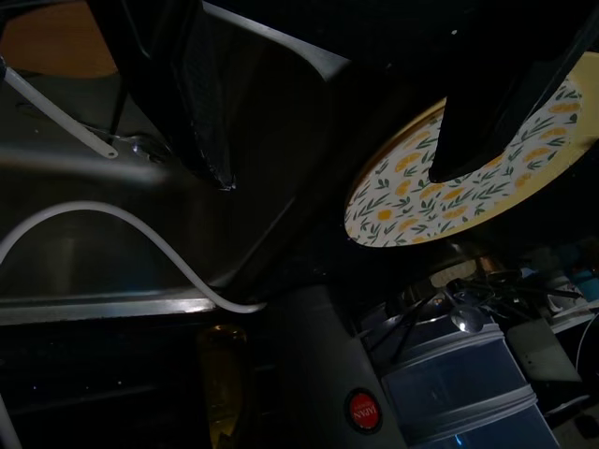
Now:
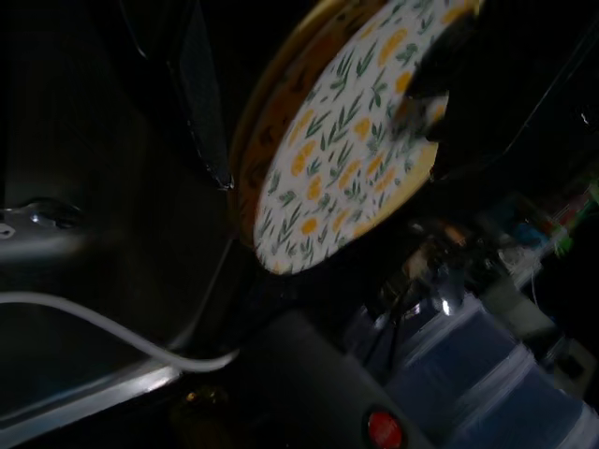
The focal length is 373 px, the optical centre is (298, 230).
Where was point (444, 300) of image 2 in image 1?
[462, 322]
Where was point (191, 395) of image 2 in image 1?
[218, 327]
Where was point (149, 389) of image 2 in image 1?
[186, 311]
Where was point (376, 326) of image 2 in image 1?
[388, 323]
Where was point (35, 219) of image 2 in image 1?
[135, 149]
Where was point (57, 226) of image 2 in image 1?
[150, 159]
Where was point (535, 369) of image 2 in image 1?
[535, 413]
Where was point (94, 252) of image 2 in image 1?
[173, 187]
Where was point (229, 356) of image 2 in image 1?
[256, 307]
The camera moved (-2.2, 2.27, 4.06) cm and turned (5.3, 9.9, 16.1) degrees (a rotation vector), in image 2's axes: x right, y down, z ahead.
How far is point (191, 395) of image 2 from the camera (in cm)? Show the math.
Match in image 1: (218, 327)
Lens distortion: small
With the camera's turn undone = (218, 327) rotated by (-5.3, -9.9, -16.1) degrees = (183, 400)
Parallax in x = 183 - 191 = -8 px, too small to triangulate
Depth by eye ~ 43.3 cm
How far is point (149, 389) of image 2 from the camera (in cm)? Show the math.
Match in image 1: (186, 311)
Lens distortion: small
With the camera's turn undone = (186, 311) rotated by (-5.3, -9.9, -16.1) degrees = (143, 395)
Parallax in x = 143 - 149 = -6 px, too small to triangulate
Depth by eye ~ 38.8 cm
